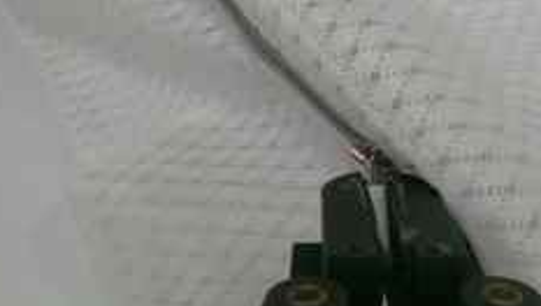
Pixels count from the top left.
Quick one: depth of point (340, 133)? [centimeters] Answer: 11.8 centimeters.
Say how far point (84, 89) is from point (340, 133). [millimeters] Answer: 105 millimeters.
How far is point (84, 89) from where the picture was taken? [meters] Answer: 0.186 meters.
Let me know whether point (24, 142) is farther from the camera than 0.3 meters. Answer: No.
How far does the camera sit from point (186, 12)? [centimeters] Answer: 15.4 centimeters.
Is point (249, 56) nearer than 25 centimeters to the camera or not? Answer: Yes.
